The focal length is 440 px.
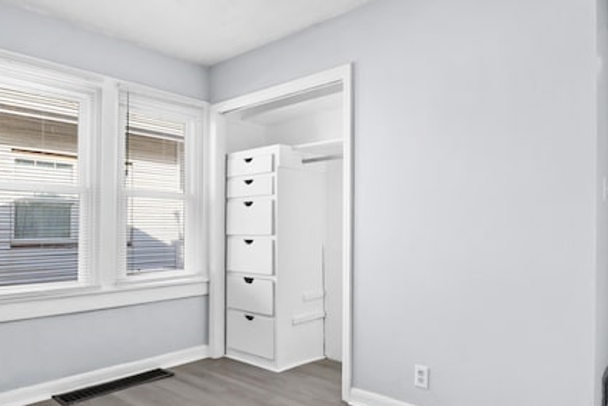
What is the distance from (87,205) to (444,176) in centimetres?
233

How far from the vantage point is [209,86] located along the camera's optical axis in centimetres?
388

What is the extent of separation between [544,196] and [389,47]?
1.22 meters

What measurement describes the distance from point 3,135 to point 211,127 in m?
1.64

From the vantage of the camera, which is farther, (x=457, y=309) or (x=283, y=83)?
(x=283, y=83)

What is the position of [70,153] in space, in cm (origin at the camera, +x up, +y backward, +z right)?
(35, -293, -165)

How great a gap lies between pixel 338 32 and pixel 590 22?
1390mm

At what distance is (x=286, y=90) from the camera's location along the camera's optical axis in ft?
10.8

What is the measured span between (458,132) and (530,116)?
1.09 ft

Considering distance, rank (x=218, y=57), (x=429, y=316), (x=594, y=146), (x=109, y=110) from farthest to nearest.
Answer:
(x=218, y=57) > (x=109, y=110) > (x=429, y=316) > (x=594, y=146)

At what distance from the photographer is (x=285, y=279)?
348 centimetres

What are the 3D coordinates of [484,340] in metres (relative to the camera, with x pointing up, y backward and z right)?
(-0.71, -2.37, 0.90)

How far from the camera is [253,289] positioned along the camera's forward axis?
355 cm

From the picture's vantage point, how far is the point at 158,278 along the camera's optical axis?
134 inches

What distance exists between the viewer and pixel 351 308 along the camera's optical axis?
2.86 m

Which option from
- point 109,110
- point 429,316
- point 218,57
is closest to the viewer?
point 429,316

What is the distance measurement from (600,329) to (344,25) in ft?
7.33

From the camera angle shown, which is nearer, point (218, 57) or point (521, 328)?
point (521, 328)

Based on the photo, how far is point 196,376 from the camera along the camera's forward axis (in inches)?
124

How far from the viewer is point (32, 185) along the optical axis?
2.67 metres

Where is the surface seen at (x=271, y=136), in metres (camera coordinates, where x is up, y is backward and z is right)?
(0.72, -4.82, -0.38)

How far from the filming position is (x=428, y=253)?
2.58 metres

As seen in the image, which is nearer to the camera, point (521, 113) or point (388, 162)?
point (521, 113)
